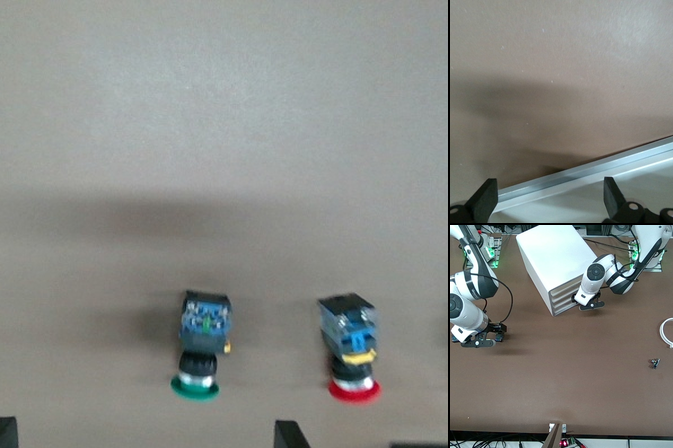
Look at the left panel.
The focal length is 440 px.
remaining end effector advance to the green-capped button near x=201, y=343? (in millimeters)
156 millimetres
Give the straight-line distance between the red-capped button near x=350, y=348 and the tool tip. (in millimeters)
201 millimetres
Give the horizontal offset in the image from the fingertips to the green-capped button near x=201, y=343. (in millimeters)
right: 29 millimetres
